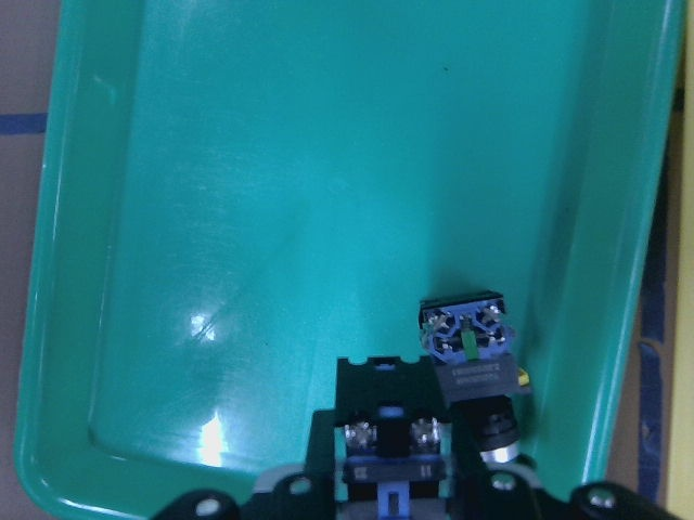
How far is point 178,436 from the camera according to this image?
0.244 m

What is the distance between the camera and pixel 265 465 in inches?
9.48

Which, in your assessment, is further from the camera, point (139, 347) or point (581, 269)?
point (139, 347)

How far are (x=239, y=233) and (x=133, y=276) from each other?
56 mm

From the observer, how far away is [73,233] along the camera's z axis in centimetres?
22.6

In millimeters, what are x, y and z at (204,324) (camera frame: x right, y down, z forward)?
(-69, 31, 239)

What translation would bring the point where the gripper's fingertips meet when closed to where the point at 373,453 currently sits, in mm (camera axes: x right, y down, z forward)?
(-6, -8, -32)

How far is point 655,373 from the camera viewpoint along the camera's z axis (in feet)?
0.727

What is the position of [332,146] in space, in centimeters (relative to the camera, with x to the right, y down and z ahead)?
(-0.8, -5.1, 22.8)

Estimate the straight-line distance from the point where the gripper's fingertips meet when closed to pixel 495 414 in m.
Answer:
0.060

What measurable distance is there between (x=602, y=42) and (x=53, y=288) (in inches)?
10.32

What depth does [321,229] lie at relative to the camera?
23.1 centimetres

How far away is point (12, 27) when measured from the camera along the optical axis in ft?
0.786

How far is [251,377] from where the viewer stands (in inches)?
9.40

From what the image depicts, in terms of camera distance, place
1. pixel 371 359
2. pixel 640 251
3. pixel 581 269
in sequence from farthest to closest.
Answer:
1. pixel 581 269
2. pixel 640 251
3. pixel 371 359

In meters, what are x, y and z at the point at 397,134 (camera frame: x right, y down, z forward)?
(0.021, -0.056, 0.225)

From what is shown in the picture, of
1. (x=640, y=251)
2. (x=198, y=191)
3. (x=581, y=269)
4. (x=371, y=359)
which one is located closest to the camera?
(x=371, y=359)

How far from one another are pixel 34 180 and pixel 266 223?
0.118 metres

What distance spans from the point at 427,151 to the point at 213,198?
10.1 centimetres

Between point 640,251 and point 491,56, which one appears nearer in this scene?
point 640,251

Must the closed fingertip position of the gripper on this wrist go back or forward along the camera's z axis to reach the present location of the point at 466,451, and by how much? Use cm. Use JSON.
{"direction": "back", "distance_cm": 3.0}

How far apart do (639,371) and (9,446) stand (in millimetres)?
307

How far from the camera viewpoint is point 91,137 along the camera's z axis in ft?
0.737

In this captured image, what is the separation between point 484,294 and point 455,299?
0.042ft

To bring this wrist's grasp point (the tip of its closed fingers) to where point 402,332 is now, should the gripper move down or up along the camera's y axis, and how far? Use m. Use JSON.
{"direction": "up", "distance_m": 0.025}

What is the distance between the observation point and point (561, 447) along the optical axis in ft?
0.701

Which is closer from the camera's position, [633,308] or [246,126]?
[633,308]
